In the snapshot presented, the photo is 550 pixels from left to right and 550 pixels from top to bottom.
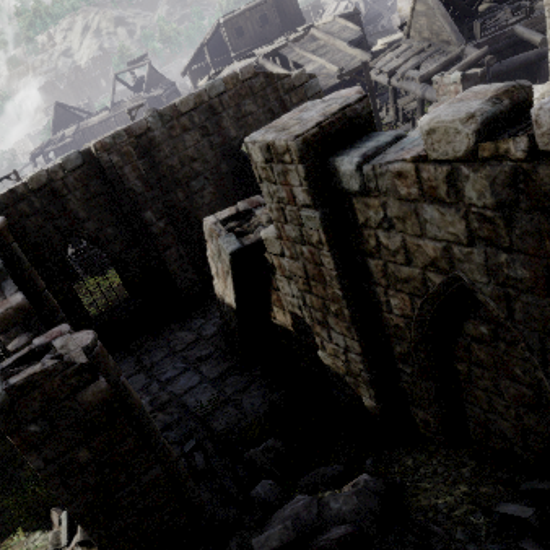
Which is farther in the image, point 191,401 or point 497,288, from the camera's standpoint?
point 191,401

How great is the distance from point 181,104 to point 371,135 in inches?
421

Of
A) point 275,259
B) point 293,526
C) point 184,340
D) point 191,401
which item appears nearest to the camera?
point 293,526

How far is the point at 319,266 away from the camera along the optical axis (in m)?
8.20

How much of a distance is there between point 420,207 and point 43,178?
12.0 metres

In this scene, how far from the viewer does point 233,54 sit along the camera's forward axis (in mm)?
50857

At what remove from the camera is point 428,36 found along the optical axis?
32473 millimetres

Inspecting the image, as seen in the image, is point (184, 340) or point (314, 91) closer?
point (184, 340)

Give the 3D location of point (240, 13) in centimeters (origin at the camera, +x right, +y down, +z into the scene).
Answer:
(-359, -2300, 4981)

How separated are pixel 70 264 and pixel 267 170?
2533 centimetres

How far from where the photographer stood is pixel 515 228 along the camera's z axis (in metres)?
5.57

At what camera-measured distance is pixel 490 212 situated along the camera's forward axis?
18.7ft

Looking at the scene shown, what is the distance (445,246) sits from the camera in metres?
6.44

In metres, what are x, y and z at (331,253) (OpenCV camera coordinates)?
(0.75, -0.28, 7.81)

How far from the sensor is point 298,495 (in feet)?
25.3

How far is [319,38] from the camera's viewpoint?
41.3 meters

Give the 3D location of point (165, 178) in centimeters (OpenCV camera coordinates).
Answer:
(-361, -305, 1687)

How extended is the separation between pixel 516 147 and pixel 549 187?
17.8 inches

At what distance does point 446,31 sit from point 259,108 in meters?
15.7

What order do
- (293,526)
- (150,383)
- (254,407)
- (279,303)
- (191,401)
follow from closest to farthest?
1. (293,526)
2. (279,303)
3. (254,407)
4. (191,401)
5. (150,383)

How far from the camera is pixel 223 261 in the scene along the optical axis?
1098 cm

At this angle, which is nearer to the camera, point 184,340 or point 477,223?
point 477,223

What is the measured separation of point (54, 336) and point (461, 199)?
207 inches
